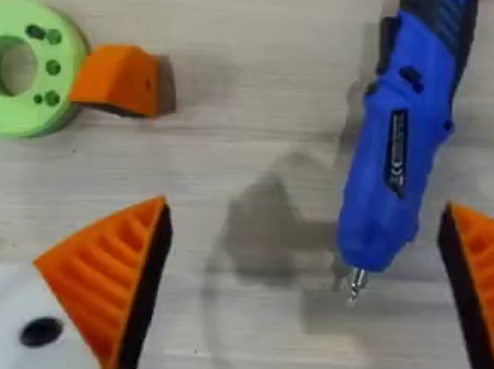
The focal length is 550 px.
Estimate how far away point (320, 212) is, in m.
0.360
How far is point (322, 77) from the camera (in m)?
0.358
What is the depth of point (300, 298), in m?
0.363
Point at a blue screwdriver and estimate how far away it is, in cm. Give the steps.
Location: (428, 34)
Opposite edges: (366, 110), (451, 129)
Size in pixels = sqrt((451 - 366)^2 + (129 - 110)^2) = 87 px
Real size ≈ 5.3 cm
Depth = focal length * real size / size in pixels = 550 * 5.3 / 87 = 33.5 cm
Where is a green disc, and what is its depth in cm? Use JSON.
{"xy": [6, 23], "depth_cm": 34.4}
